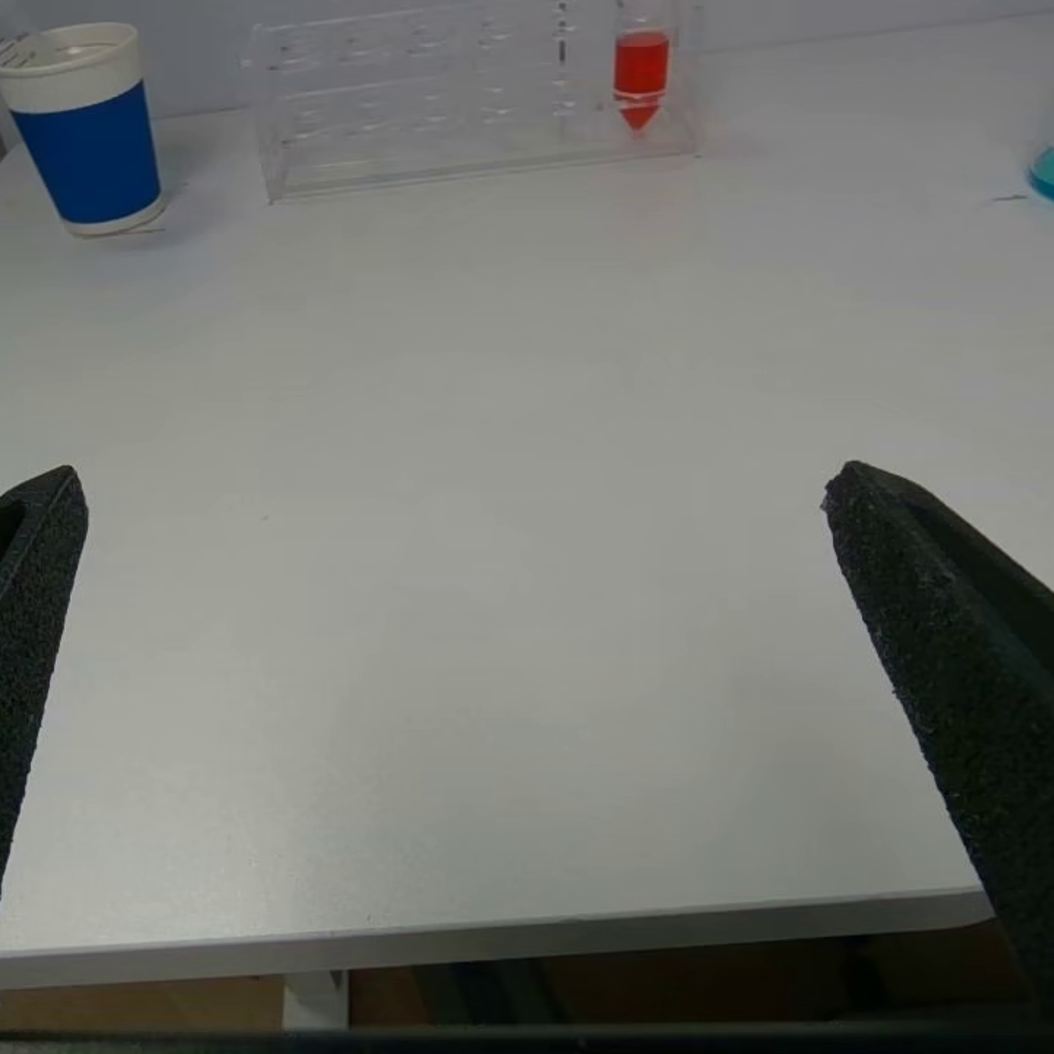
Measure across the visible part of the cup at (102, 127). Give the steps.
Physical size ≈ 6.7 cm
Endpoints: (23, 140), (149, 121)
Size in the image = sqrt((149 - 23)^2 + (140 - 121)^2) = 127 px
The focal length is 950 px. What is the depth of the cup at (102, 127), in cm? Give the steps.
Depth = focal length * physical size / size in the image = 950 * 6.7 / 127 = 50.1 cm
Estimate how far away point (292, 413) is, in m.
0.38
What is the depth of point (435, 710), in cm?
26.0
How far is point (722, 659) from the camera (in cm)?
26.0
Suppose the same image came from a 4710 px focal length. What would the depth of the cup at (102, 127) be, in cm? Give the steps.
Depth = focal length * physical size / size in the image = 4710 * 6.7 / 127 = 248.5 cm
